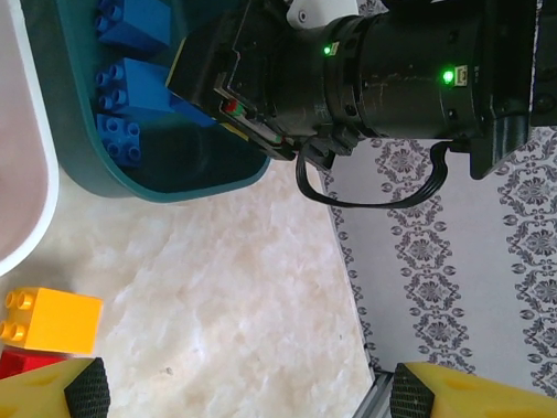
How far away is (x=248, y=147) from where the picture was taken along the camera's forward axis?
34.2 centimetres

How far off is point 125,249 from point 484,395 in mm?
264

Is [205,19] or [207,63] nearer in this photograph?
[207,63]

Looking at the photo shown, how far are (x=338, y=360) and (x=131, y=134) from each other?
1.188ft

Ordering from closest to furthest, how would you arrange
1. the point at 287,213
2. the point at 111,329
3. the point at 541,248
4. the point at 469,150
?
the point at 469,150
the point at 111,329
the point at 287,213
the point at 541,248

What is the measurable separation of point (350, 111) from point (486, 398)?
151mm

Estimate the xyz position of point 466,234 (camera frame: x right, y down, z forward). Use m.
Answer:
(0.225, 0.031, 0.538)

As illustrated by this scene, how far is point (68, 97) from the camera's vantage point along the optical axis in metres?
0.219

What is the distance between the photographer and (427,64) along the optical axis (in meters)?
0.170

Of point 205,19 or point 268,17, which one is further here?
point 205,19

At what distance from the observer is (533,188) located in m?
0.486

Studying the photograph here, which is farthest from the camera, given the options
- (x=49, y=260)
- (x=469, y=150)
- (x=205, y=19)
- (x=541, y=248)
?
(x=541, y=248)

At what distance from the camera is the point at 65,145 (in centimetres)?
24.1

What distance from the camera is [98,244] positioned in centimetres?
28.1

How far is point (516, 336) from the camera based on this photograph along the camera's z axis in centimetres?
54.1

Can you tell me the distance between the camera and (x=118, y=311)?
11.28 inches

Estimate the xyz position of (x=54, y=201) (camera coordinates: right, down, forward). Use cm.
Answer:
(-10.4, -0.4, 19.5)

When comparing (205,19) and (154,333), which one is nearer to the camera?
(154,333)

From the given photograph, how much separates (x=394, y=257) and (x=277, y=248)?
0.733 ft

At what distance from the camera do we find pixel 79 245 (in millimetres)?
270

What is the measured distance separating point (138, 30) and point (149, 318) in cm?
20.0

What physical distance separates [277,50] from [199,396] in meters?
0.262

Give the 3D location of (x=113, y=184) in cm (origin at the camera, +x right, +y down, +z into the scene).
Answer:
(-9.5, -1.4, 24.3)
